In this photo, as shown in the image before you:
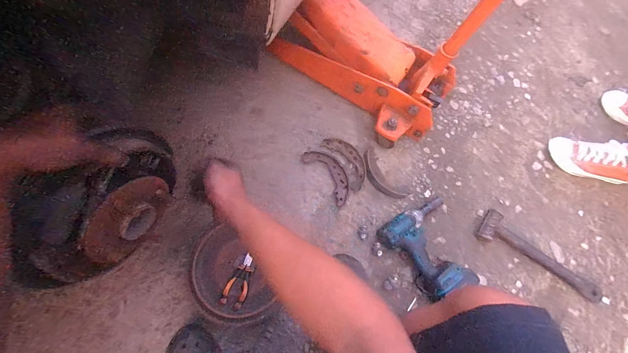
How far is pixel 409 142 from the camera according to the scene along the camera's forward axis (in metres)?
0.855

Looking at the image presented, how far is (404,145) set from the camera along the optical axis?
2.795 ft

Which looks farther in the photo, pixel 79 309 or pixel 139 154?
pixel 79 309

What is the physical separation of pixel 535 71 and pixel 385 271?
91.3 cm

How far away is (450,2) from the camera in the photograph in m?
1.077

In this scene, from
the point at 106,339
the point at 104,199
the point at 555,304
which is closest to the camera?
the point at 104,199

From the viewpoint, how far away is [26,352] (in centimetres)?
57.2

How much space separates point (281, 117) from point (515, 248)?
2.454 ft

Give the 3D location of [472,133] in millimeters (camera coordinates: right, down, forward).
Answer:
(505, -139, 901)

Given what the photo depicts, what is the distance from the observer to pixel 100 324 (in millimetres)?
626

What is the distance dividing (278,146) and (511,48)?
933 millimetres

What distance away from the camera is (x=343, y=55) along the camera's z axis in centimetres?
73.4

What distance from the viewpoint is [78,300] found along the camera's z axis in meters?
0.622

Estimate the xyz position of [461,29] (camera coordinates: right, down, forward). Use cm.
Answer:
(31.2, -31.2, 59.7)

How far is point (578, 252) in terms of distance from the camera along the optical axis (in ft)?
2.622

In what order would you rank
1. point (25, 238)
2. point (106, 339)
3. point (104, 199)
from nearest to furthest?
point (25, 238) < point (104, 199) < point (106, 339)

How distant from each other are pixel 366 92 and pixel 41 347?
0.945 metres

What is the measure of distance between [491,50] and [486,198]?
569 mm

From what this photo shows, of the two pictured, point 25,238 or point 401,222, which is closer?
point 25,238

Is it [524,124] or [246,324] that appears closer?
[246,324]

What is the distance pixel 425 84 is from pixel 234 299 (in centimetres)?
68.9

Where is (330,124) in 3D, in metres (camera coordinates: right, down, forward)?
(0.051, -0.157, 0.851)

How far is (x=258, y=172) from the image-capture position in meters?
0.787
